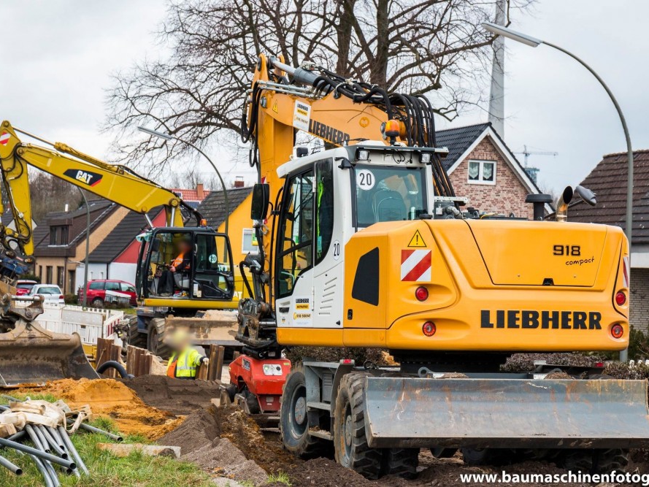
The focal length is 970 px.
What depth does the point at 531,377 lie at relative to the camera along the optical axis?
336 inches

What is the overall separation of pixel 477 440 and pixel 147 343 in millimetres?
15124

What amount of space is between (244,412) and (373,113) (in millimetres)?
3889

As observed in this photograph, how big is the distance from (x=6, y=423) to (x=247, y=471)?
214 cm

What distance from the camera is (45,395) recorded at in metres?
12.0

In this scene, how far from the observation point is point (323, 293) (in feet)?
29.9

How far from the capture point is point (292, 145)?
42.0 feet

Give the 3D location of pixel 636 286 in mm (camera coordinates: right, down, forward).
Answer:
(8617, 1188, 26589)

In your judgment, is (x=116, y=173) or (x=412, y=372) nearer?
(x=412, y=372)

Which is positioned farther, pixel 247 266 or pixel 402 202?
pixel 247 266

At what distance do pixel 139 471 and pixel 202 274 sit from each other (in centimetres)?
1378

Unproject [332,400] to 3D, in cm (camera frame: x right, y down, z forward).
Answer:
(7, 144, 887)

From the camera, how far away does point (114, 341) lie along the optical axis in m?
19.5

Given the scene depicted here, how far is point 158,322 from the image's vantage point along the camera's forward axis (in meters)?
20.6

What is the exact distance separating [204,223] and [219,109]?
752 centimetres

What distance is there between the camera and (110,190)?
20801 mm

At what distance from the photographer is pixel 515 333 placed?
26.6 feet

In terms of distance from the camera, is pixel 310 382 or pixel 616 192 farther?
pixel 616 192

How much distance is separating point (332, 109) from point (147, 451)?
5.11 metres

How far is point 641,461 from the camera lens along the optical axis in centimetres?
980

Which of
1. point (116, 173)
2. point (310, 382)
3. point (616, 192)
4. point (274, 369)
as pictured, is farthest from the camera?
point (616, 192)

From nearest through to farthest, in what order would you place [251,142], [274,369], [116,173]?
[274,369], [251,142], [116,173]

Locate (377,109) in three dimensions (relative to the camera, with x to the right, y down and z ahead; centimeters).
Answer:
(64, -161, 1154)
